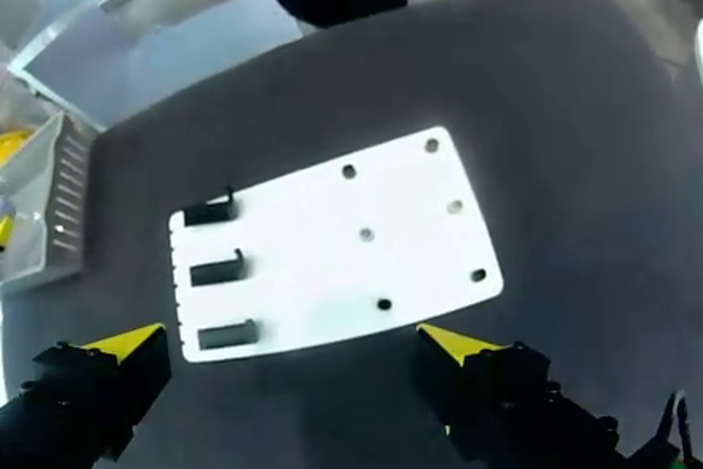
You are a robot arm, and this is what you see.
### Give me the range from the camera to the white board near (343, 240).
28.8 cm

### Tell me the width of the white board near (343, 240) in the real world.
15.9 cm

